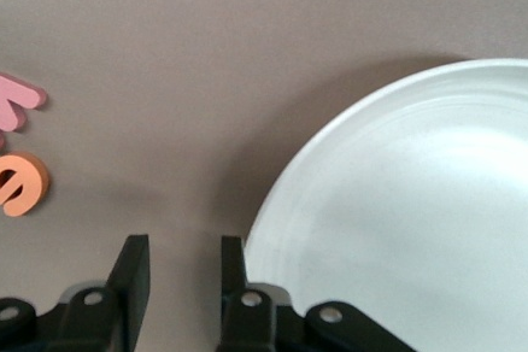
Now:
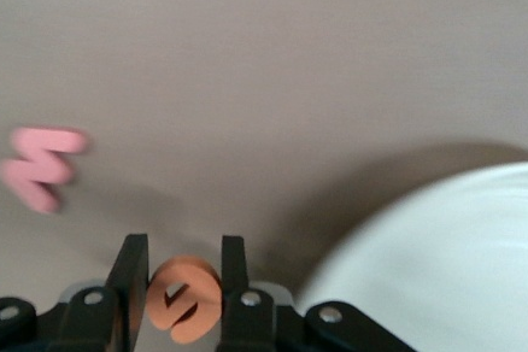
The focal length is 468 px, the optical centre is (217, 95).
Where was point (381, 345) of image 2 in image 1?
on the gripper
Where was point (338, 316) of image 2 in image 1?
on the gripper
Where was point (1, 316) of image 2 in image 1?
on the gripper
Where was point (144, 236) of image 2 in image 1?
on the gripper
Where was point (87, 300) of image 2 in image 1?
on the gripper
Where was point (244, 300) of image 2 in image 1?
on the gripper
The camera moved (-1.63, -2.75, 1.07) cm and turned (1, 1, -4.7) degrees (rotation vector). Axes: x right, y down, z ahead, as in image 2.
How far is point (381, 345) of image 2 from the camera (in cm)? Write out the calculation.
Match in image 1: it moves with the camera, so can't triangulate
Estimated depth ≈ 9.9 cm
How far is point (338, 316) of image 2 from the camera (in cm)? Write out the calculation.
Match in image 1: it moves with the camera, so can't triangulate
Estimated depth ≈ 10.7 cm
